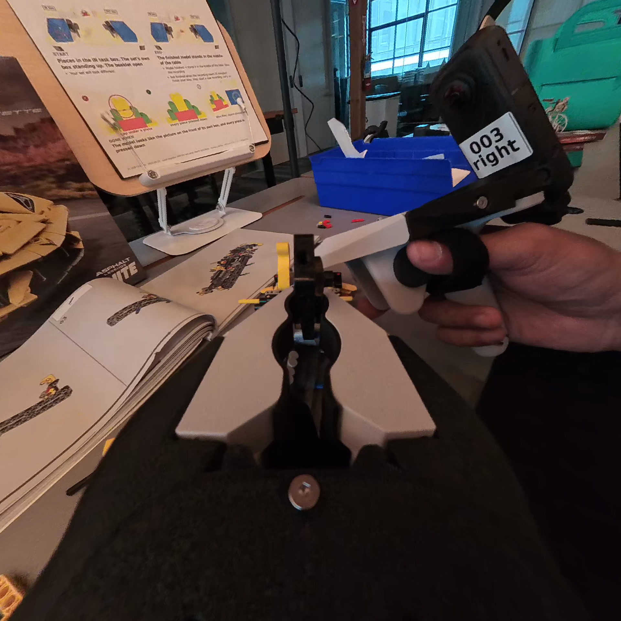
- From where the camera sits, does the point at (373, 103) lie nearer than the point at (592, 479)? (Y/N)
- N
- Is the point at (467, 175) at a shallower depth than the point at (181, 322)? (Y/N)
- N
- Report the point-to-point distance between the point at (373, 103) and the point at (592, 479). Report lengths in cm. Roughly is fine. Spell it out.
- five hundred seventy-six centimetres
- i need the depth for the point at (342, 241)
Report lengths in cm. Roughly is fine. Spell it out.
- fourteen centimetres
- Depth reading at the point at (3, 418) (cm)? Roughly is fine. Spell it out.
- twenty-four centimetres
